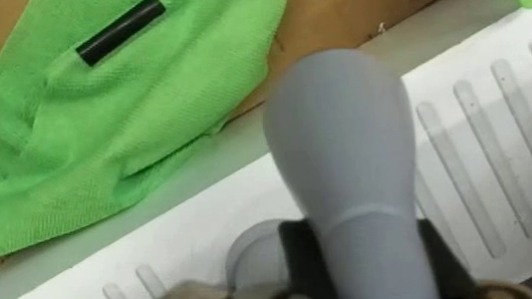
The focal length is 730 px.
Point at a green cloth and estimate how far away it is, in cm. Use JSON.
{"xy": [77, 134], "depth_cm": 37.5}
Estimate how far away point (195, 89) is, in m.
0.344
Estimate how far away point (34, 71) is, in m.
0.381
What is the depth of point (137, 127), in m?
0.343
